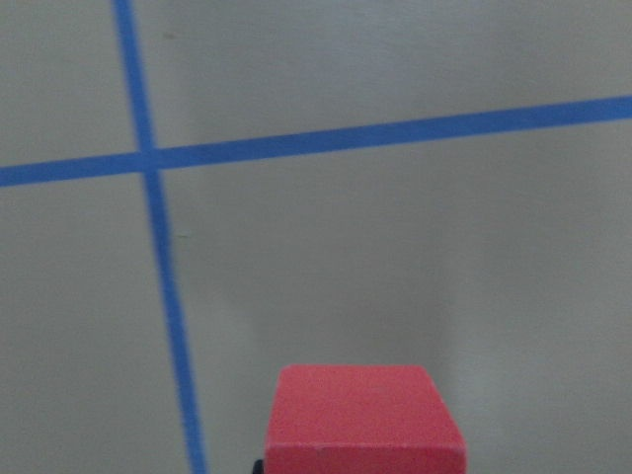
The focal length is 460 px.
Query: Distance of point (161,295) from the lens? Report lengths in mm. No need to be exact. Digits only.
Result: 234
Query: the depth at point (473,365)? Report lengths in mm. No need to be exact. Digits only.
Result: 223
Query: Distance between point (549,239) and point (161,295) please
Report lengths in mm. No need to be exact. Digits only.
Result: 192
